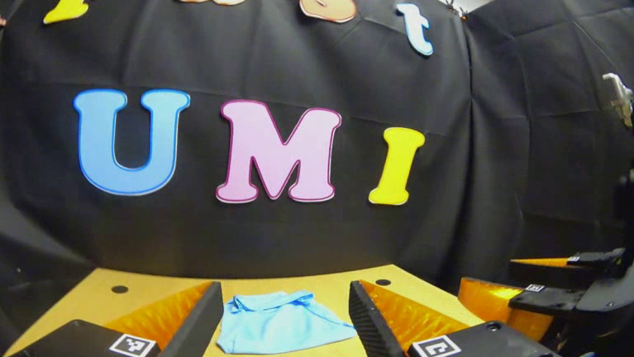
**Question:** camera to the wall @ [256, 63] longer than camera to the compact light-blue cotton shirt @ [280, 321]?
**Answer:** Yep.

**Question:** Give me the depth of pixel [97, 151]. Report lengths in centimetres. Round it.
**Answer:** Around 53 centimetres.

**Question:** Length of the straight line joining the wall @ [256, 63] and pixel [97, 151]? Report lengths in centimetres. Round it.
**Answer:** Around 52 centimetres.

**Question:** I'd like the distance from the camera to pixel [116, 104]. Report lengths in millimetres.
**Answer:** Around 526 millimetres.

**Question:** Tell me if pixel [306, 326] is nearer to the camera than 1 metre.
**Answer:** Yep.

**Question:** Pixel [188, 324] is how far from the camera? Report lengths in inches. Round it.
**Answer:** Around 3 inches.

